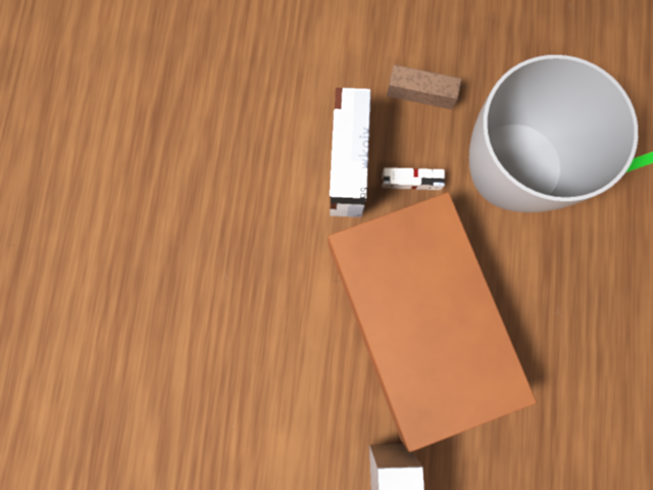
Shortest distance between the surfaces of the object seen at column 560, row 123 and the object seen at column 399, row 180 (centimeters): 2.4 cm
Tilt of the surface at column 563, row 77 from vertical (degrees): 4°
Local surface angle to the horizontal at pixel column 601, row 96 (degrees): 87°
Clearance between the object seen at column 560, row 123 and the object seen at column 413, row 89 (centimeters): 3.4 cm
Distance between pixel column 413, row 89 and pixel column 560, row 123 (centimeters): 14.3 cm
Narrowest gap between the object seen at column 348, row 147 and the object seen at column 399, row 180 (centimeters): 1.9 cm
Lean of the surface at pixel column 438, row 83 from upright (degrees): 90°
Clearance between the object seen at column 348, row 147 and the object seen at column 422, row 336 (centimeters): 1.6 cm
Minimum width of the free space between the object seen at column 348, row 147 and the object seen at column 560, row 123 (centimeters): 9.1 cm
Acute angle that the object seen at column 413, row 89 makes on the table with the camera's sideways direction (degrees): 13°
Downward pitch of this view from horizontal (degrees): 81°
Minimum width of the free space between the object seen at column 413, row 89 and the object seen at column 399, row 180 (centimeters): 7.0 cm
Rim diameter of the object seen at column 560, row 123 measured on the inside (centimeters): 11.7 cm
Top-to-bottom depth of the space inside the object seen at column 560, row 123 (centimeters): 10.2 cm
